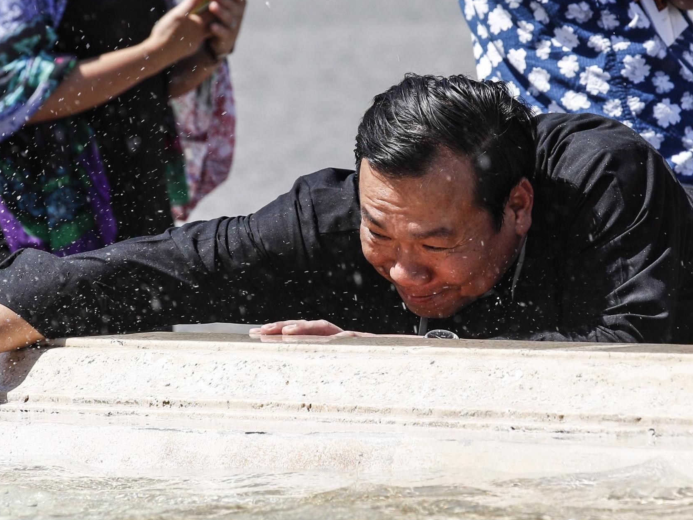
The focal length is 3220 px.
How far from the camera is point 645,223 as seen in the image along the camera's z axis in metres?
4.79

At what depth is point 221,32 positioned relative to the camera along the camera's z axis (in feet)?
20.0

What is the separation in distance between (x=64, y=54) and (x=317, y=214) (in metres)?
0.97

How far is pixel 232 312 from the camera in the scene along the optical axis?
5.32 metres

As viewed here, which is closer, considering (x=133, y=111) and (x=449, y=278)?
(x=449, y=278)

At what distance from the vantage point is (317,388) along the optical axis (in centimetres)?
498

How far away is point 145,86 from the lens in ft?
19.9

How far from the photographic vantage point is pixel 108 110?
602 centimetres

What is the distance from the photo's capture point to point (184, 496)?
4747 millimetres

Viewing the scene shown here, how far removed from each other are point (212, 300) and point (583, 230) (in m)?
0.67

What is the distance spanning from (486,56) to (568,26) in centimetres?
29

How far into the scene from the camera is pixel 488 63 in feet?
18.3

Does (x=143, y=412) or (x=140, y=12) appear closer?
(x=143, y=412)

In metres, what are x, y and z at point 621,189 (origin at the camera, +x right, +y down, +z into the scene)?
(0.41, -0.10, 4.81)

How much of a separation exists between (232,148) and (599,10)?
1561mm

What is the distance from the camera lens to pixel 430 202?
188 inches

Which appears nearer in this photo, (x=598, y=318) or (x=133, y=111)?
(x=598, y=318)

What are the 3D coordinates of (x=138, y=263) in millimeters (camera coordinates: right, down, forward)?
(-333, 5, 5152)

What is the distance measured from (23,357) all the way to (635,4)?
3.79 ft

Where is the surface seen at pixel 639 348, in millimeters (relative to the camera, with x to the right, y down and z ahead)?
(435, 131, 4809)

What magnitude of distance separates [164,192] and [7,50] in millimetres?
558
